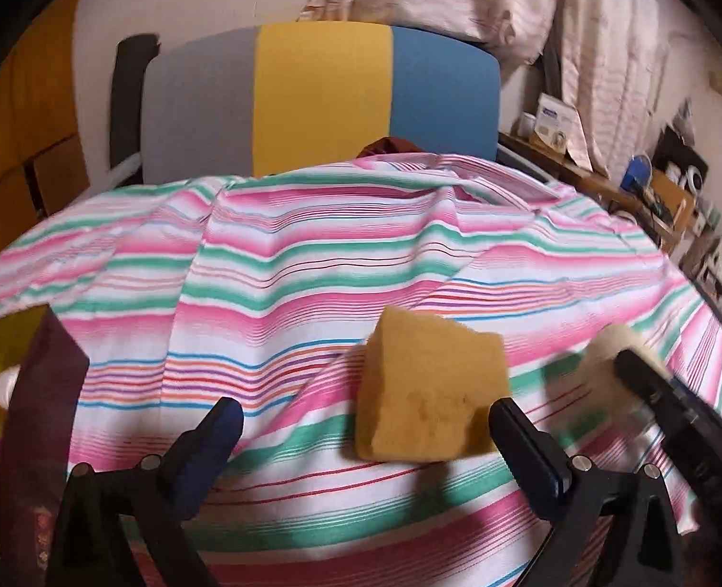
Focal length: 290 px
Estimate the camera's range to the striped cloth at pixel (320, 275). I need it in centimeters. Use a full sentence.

From the viewpoint of this photo, the striped cloth at pixel (320, 275) is 20.3 cm away.

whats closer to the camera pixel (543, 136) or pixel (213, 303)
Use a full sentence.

Between pixel (543, 136) and pixel (213, 303), the one more in the foreground is pixel (213, 303).

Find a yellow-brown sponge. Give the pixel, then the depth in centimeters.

(430, 394), 10.8 cm

